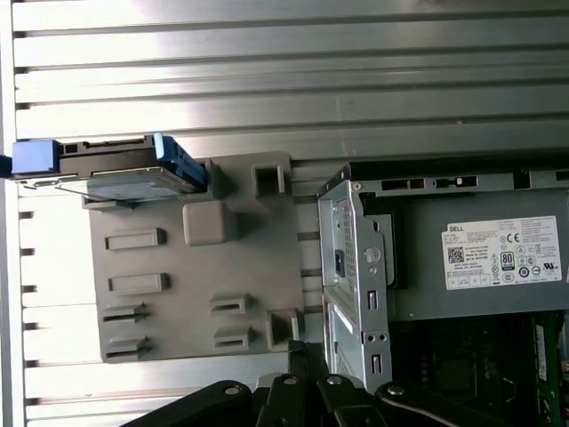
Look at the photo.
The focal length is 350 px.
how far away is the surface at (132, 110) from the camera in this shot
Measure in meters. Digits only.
0.382
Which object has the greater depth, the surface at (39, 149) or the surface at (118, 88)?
surface at (118, 88)
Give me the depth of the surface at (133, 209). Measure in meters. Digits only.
0.372
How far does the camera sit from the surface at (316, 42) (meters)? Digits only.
0.389
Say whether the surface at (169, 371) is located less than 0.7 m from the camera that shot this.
yes
